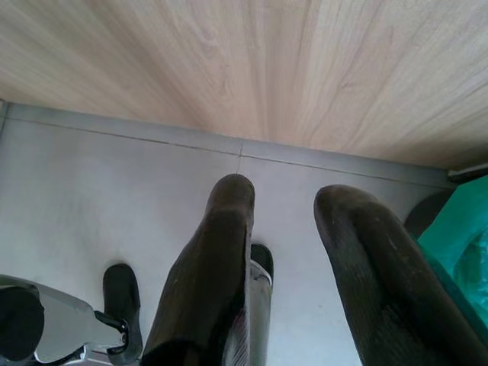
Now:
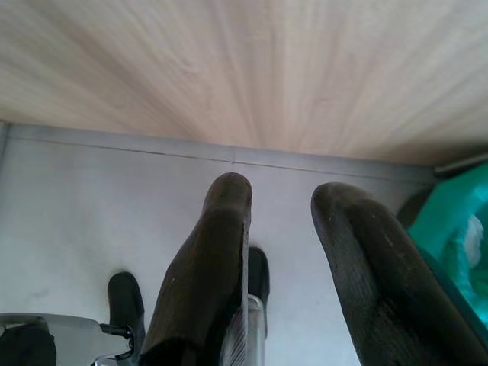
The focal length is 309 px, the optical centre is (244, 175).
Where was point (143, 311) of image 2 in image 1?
[139, 305]
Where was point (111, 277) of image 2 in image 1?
[108, 268]
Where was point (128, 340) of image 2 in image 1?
[122, 334]
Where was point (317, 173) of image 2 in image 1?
[326, 171]
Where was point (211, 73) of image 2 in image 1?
[232, 47]
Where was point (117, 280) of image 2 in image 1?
[113, 272]
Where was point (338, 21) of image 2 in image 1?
out of view
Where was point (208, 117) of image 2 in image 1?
[220, 102]
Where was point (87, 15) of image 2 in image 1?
out of view
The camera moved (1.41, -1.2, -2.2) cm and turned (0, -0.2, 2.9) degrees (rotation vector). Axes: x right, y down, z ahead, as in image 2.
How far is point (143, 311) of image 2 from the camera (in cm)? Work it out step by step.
In image 1: (139, 305)
Lens distortion: small
Corrected for the turn = (139, 305) rotated by (0, 0.2, -2.9) degrees = (147, 310)
Parallax in x = 147 − 143 = 4 px, too small to triangulate
Estimated depth ≈ 64.8 cm
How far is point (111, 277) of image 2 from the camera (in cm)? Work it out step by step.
In image 1: (108, 268)
Lens distortion: small
Corrected for the turn = (108, 268) rotated by (0, 0.2, -2.9) degrees = (114, 275)
Parallax in x = 114 − 111 = 3 px, too small to triangulate
Estimated depth ≈ 66.2 cm
